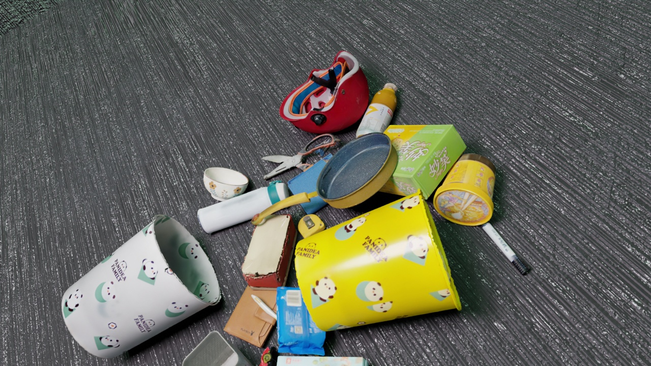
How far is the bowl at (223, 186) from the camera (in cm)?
119.7
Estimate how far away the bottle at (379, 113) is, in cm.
119.3
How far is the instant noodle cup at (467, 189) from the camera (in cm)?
97.5
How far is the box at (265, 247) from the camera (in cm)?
103.2
